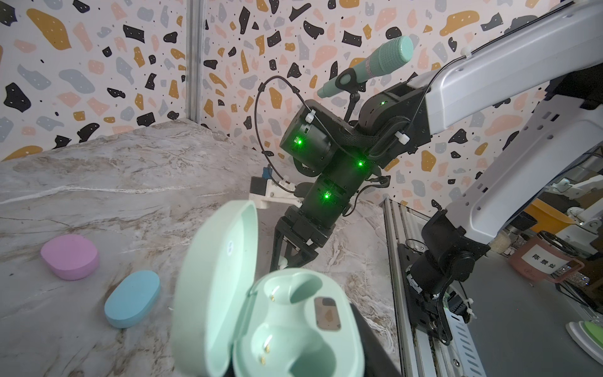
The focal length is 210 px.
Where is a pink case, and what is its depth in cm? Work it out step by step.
Pixel: (70, 253)
Endpoints: (56, 236), (87, 275)
Size in pixels = √((87 - 56)² + (275 - 236)²) = 50 px
Real size ≈ 6.3 cm
Depth = focal length × real size / size in pixels = 210 × 6.3 / 50 = 26.5 cm
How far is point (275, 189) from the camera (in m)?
0.33
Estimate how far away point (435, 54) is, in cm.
52.9
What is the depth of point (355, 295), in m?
0.37
